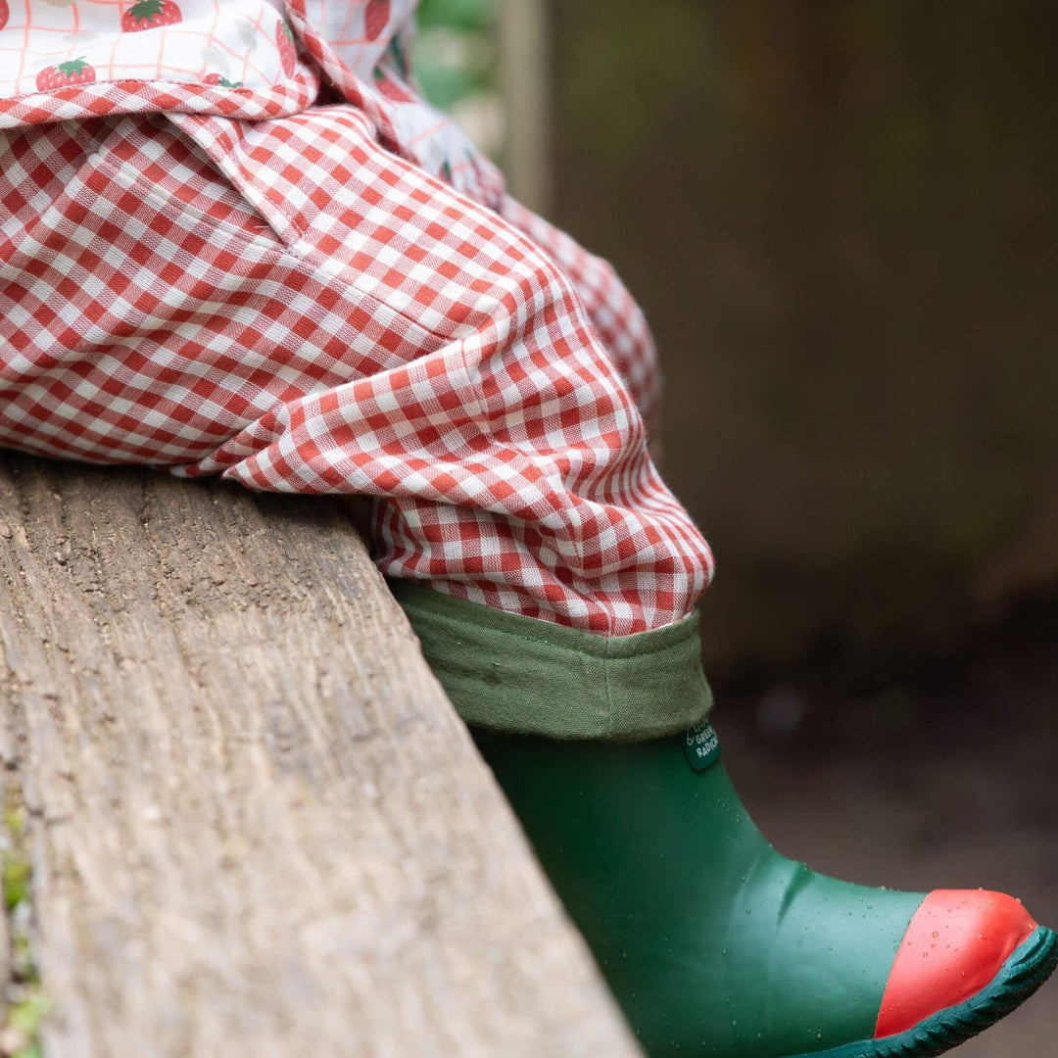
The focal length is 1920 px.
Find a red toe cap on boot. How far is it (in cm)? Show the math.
Location: (950, 954)
Edge pixels: (874, 1033), (1012, 897)
Apparent size = √((1012 − 874)² + (1033 − 897)²) = 194 px
True size ≈ 7.0 cm
Depth = focal length × true size / apparent size = 1920 × 7.0 / 194 = 69.3 cm
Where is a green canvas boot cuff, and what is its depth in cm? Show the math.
Location: (557, 670)
Edge pixels: (411, 625), (710, 701)
Apparent size = √((710 − 411)² + (701 − 625)²) = 309 px
True size ≈ 10.8 cm
Depth = focal length × true size / apparent size = 1920 × 10.8 / 309 = 67.1 cm
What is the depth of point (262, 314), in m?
0.679
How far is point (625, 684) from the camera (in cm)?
66.3
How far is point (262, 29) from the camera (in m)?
0.714
